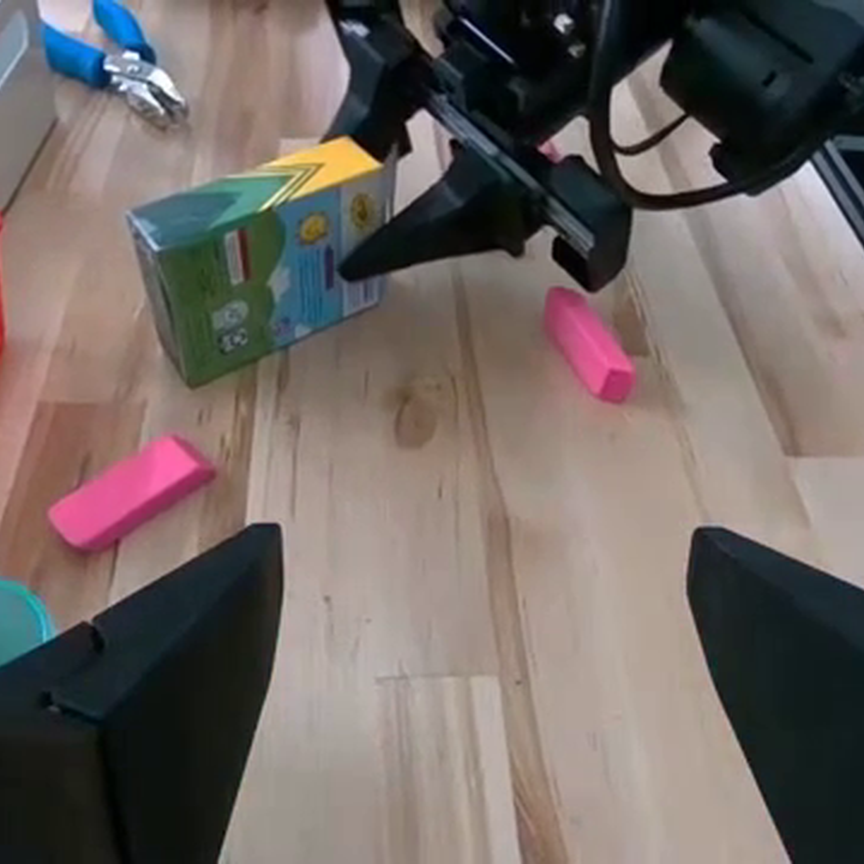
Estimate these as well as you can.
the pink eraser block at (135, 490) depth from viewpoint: 27.5cm
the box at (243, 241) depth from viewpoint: 28.6cm
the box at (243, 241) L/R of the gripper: Left
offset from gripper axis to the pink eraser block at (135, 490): 11.0cm to the left, then 5.6cm down
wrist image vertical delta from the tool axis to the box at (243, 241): 2.6cm up
